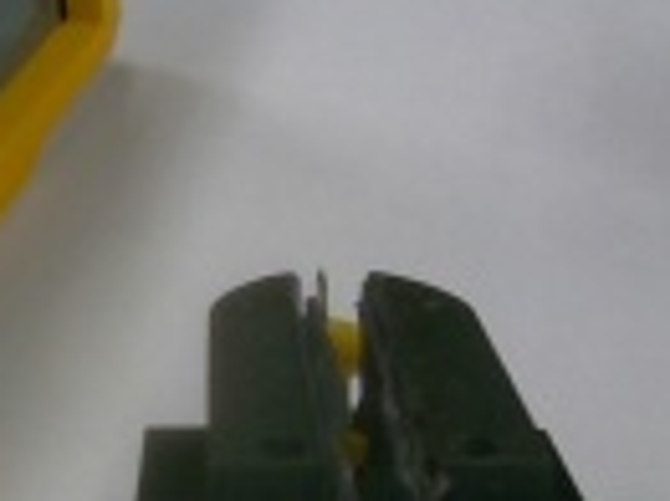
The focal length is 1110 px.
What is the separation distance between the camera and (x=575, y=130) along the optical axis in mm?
426

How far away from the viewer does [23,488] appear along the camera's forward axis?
0.956 ft

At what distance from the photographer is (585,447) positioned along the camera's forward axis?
1.056 feet

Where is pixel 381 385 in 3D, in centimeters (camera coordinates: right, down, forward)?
(0.4, 1.2, 9.4)

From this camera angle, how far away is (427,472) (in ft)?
0.258

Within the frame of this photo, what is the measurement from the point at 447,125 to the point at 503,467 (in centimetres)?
35.2

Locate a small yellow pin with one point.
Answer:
(345, 350)

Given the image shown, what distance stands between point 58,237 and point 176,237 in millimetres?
39

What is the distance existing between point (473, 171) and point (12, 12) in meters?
0.170

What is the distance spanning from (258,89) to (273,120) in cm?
2.0

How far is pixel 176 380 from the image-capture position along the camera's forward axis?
1.062 feet

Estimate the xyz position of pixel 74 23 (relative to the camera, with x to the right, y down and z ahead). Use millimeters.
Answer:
(-98, -85, 412)

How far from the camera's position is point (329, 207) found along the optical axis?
38.5 cm

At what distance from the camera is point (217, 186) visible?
1.271ft

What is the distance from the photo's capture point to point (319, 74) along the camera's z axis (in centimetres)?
43.9
